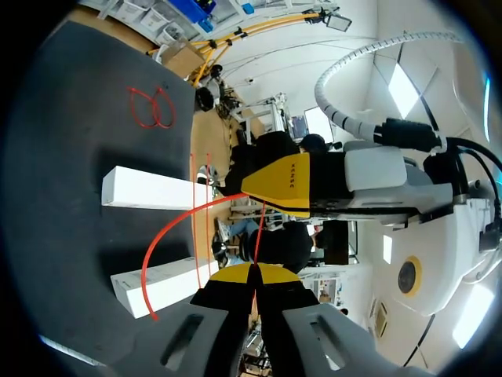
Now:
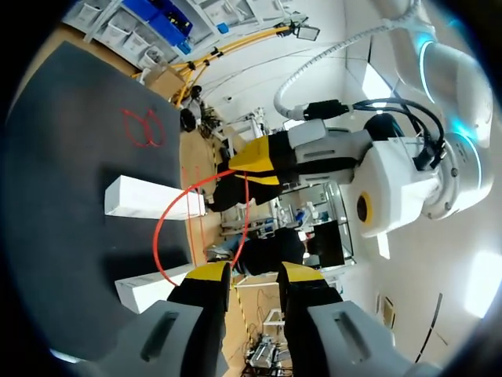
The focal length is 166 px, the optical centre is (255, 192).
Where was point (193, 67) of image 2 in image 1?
[214, 46]
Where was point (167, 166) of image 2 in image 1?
[176, 149]
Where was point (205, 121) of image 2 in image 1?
[224, 101]
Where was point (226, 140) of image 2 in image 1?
[244, 122]
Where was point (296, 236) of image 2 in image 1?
[305, 230]
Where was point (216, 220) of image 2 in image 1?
[226, 204]
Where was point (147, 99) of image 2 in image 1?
[159, 76]
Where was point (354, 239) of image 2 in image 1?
[361, 237]
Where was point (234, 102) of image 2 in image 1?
[255, 85]
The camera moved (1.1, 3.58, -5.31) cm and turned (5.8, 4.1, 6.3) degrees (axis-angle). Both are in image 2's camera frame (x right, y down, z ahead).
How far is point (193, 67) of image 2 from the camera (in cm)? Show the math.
Same point in image 1: (214, 46)
Lens distortion: too large to triangulate
Depth ≈ 124.9 cm
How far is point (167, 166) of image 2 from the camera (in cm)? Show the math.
Same point in image 1: (176, 149)
Lens distortion: too large to triangulate
Depth ≈ 52.0 cm
